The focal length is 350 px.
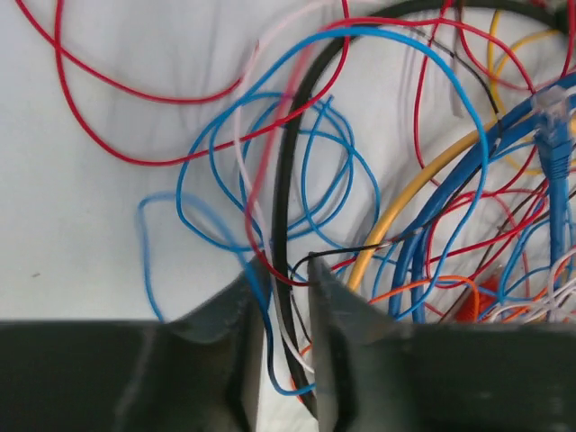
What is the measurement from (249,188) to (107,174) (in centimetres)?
5.8

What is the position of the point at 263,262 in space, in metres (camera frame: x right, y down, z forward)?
(-0.010, 0.016, 0.131)

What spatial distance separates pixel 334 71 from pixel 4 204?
14.3 centimetres

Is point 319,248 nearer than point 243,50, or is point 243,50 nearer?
point 243,50

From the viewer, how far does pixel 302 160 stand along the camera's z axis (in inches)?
6.34

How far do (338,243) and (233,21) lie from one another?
0.110m

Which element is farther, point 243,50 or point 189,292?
point 189,292

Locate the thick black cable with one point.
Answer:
(285, 179)

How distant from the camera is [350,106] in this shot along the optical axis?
0.160 meters

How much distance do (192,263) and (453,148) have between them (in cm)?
13.1

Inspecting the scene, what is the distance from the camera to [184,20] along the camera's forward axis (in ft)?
0.436

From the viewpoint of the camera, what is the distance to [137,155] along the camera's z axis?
0.142 meters

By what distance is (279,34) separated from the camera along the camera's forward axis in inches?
5.65

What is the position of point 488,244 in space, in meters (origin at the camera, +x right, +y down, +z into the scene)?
(0.111, 0.015, 0.197)

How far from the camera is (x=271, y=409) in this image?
0.648 feet

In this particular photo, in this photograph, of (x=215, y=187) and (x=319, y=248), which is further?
(x=319, y=248)

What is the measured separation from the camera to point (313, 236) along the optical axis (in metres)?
0.174

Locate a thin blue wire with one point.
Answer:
[259,301]

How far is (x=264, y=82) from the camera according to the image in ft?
0.479
